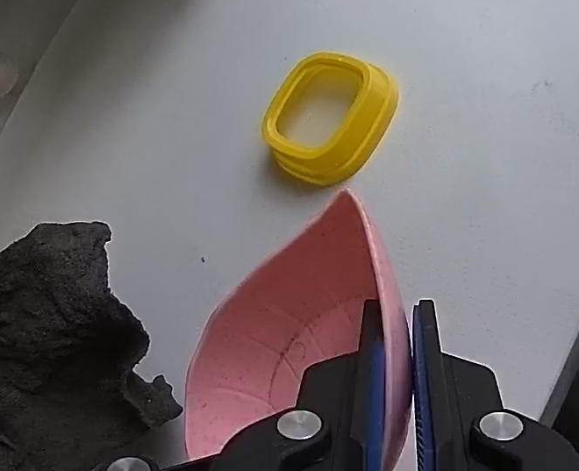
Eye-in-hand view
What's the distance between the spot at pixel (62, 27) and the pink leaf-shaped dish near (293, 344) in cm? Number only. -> 56.8
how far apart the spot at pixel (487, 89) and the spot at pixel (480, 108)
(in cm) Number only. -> 1.1
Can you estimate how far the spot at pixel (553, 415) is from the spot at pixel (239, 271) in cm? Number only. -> 18.0
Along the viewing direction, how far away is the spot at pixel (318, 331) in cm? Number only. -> 13.9
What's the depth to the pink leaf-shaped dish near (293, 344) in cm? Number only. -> 14.3
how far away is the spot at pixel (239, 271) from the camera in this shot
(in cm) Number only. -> 29.7
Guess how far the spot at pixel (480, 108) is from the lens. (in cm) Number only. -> 23.6
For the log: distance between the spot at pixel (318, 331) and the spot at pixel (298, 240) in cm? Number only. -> 2.6
